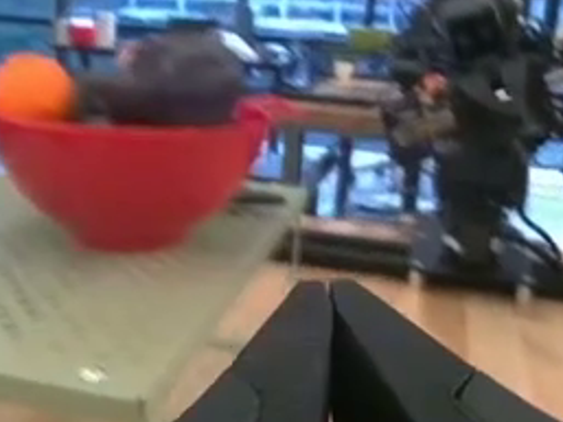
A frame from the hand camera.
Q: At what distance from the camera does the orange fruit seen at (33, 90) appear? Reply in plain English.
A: In this image, the depth of the orange fruit seen at (33, 90) is roughly 35 centimeters.
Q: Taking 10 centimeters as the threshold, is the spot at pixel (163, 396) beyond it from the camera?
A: Yes.
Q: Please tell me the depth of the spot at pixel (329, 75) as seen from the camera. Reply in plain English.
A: The distance between the lens and the spot at pixel (329, 75) is 272 centimeters.
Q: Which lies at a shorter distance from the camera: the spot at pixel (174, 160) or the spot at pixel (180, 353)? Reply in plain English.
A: Of the two, the spot at pixel (174, 160) and the spot at pixel (180, 353), the one nearest the camera is the spot at pixel (180, 353).
